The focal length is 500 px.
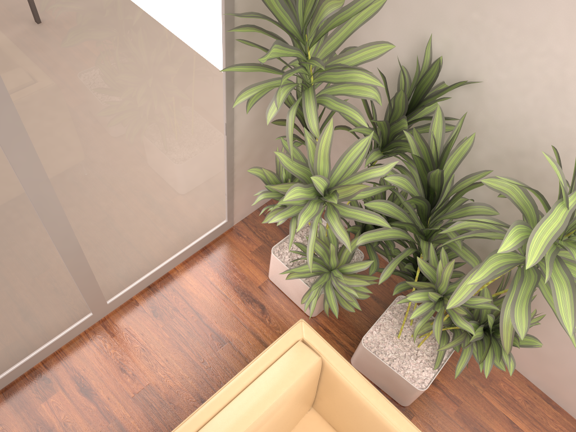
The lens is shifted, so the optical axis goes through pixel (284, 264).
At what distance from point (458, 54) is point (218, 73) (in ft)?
3.48

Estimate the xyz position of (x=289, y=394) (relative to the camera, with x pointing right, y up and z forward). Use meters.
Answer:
(0.02, -0.53, 2.02)

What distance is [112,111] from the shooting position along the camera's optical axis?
1.98m

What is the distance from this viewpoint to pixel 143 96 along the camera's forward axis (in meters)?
2.05

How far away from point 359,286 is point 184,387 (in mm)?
1173

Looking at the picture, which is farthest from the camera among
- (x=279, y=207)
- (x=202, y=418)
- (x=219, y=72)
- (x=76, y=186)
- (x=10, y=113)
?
(x=279, y=207)

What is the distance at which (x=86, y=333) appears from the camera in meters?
2.92

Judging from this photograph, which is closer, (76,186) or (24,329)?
(76,186)

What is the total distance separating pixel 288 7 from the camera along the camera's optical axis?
1805 mm

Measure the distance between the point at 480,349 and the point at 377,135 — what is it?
3.53 feet

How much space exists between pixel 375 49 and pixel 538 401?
2.30 metres

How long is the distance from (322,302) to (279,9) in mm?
1745

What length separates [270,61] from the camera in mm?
2508

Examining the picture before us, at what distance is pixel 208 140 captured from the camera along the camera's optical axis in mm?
2567

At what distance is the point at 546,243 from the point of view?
4.25 feet

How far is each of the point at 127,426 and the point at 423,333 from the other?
1.65m

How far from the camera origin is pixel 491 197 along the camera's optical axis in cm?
243

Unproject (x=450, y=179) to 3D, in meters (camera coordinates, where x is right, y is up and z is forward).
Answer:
(0.68, 0.35, 2.04)

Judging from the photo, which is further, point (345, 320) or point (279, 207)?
point (345, 320)

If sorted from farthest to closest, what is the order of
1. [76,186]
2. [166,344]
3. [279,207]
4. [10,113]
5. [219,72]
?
1. [166,344]
2. [279,207]
3. [219,72]
4. [76,186]
5. [10,113]

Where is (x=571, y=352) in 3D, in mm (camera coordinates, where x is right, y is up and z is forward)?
(1525, -472, 2641)

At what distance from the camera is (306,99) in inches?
73.3

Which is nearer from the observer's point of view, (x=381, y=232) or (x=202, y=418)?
(x=202, y=418)
